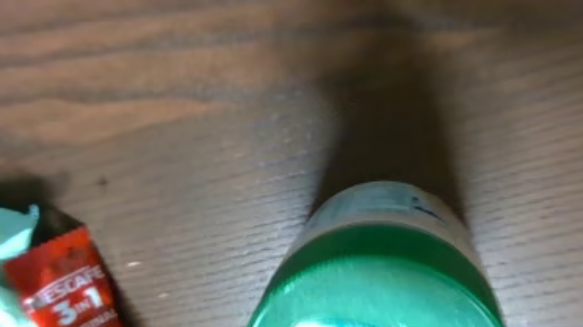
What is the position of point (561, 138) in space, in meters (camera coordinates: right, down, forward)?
(0.097, -0.009, 0.173)

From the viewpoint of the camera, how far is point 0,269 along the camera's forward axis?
0.638ft

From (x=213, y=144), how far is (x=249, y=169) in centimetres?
1.7

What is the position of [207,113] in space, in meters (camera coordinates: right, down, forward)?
(-0.031, -0.019, 0.200)

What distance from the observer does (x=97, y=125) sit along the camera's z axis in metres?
0.21

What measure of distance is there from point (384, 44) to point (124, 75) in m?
0.10

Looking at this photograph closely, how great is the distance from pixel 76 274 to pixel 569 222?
0.19m

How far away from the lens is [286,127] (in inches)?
7.64

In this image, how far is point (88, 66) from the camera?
0.679 feet

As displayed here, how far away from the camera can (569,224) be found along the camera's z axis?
17.7cm

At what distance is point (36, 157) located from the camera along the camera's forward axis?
218 mm

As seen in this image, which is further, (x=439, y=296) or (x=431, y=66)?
(x=431, y=66)

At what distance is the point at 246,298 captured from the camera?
20.9cm

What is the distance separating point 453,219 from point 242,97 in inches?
3.54

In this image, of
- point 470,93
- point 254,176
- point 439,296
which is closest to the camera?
point 439,296

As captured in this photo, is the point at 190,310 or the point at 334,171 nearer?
the point at 334,171

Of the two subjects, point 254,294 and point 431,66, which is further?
point 254,294

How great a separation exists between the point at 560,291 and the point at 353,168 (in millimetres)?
92

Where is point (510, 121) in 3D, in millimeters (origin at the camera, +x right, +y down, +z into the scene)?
(79, -15, 176)

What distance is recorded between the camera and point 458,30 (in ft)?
0.58

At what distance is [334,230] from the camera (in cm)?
12.8

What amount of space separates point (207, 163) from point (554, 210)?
0.434ft

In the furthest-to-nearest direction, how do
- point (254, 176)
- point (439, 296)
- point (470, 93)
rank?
point (254, 176), point (470, 93), point (439, 296)
